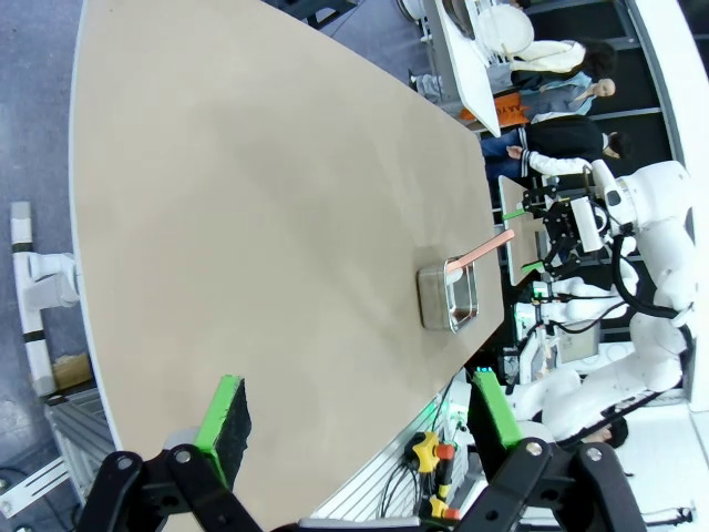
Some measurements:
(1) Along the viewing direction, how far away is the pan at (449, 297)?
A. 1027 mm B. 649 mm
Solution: B
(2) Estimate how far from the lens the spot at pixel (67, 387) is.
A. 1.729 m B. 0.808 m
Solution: B
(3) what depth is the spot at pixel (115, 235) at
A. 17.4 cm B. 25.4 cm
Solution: B
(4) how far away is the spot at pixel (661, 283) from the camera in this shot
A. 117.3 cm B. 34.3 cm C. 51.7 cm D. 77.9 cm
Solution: C
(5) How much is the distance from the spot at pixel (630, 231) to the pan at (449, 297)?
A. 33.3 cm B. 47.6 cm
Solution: A
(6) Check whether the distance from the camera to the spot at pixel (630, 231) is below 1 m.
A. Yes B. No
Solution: A
